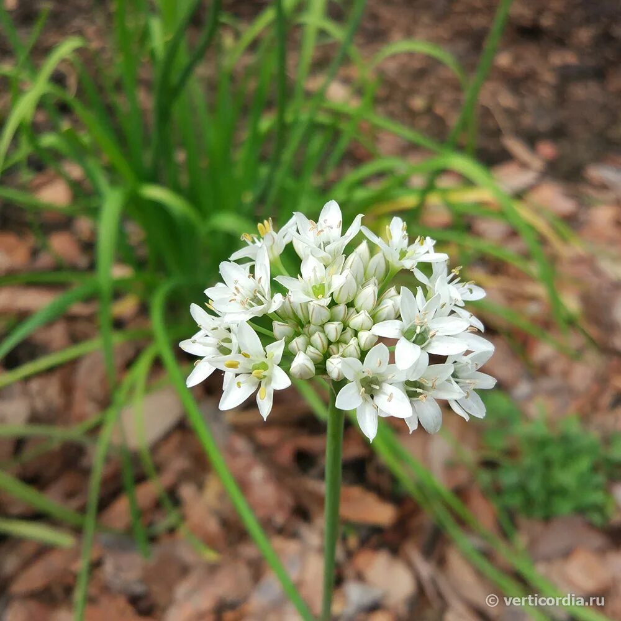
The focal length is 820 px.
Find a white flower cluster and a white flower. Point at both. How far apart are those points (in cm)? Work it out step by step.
White flower cluster: pixel (343, 322), depth ≈ 13.2 cm
White flower: pixel (372, 390), depth ≈ 13.1 cm
Gap across the image ≈ 1.2 cm
Depth gap = 13.2 − 13.1 = 0.1 cm
Straight-line distance = √(gap across the image² + depth gap²) = √(1.2² + 0.1²) = 1.2 cm
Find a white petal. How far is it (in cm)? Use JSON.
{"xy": [446, 346], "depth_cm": 12.8}
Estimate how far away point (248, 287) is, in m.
0.135
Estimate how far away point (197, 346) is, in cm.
13.4
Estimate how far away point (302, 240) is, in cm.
13.5
